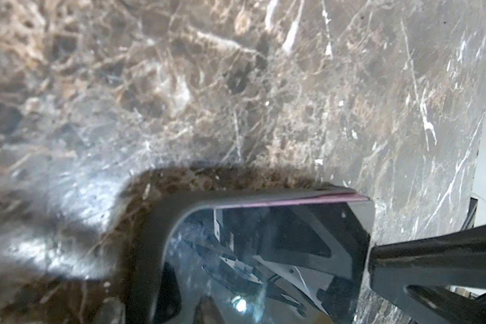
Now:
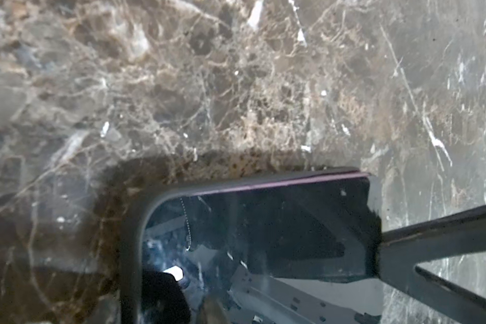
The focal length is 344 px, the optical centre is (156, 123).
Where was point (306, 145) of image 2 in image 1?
[319, 158]
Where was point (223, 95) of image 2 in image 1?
[253, 129]
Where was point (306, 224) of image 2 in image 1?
[316, 243]
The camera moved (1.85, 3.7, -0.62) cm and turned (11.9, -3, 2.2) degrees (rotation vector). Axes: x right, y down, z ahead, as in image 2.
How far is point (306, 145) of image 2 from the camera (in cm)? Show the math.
In image 1: (319, 158)
Lens distortion: small
Without the rotation = (319, 158) rotated by (-11.9, 3, -2.2) degrees = (352, 228)
Disparity in y = 228 - 145 = 83 px
Pixels from centre = 228 - 123 = 105 px
Depth = (focal length * move down - pixels from centre * move ahead) / disparity = (344 * 3.7 - 105 * (-0.62)) / 83 = (1272.8 - (-65.1)) / 83 = 1337.9 / 83 = 16.1 cm
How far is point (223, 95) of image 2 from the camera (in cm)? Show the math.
In image 1: (253, 129)
Lens distortion: small
Without the rotation = (253, 129) rotated by (-11.9, 3, -2.2) degrees = (277, 198)
Disparity in y = 198 - 95 = 103 px
Pixels from centre = 198 - 123 = 75 px
Depth = (focal length * move down - pixels from centre * move ahead) / disparity = (344 * 3.7 - 75 * (-0.62)) / 103 = (1272.8 - (-46.5)) / 103 = 1319.3 / 103 = 12.8 cm
